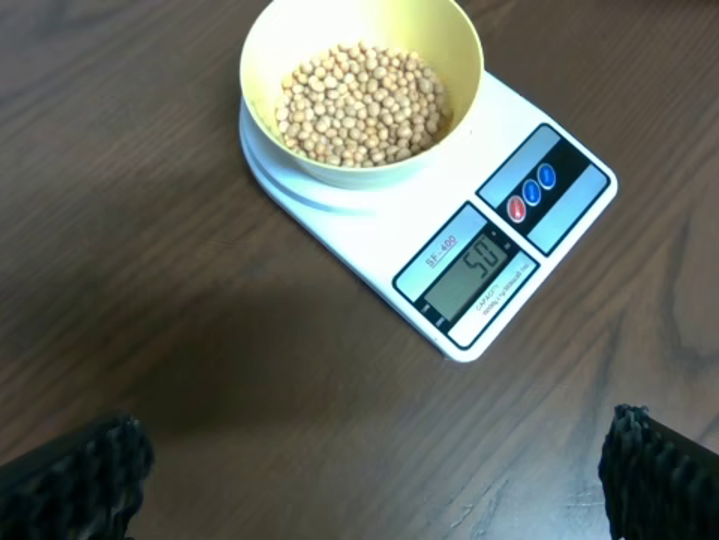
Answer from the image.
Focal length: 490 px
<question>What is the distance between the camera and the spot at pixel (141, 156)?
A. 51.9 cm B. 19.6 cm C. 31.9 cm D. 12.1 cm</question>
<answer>C.</answer>
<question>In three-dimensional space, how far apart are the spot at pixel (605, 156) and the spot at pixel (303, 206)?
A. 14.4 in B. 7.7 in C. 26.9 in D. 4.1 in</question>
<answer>B.</answer>
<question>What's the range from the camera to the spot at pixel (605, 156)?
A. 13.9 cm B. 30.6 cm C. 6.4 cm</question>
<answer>B.</answer>
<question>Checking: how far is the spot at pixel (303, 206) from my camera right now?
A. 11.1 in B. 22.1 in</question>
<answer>A.</answer>
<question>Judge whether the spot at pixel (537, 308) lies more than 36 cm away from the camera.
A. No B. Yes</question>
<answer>A.</answer>
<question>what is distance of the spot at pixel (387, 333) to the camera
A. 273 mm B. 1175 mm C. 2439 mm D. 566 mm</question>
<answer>A.</answer>
